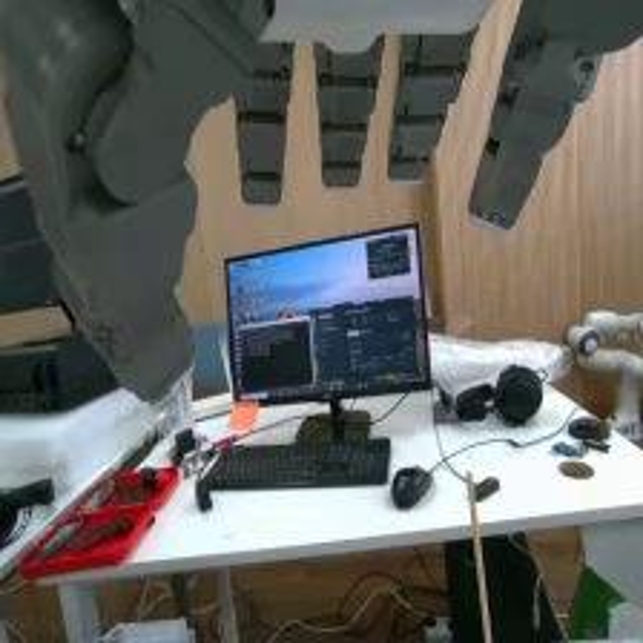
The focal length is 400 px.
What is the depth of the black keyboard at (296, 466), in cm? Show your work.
Real size ~ 43.2 cm
Edges: (210, 471), (387, 462)
Size in the image = sqrt((387 - 210)**2 + (471 - 462)**2) = 177 px
Distance from the camera = focal length * real size / size in the image = 400 * 43.2 / 177 = 97.6 cm
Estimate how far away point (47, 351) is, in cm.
106.3
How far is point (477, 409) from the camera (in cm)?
98.5
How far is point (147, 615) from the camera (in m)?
1.66
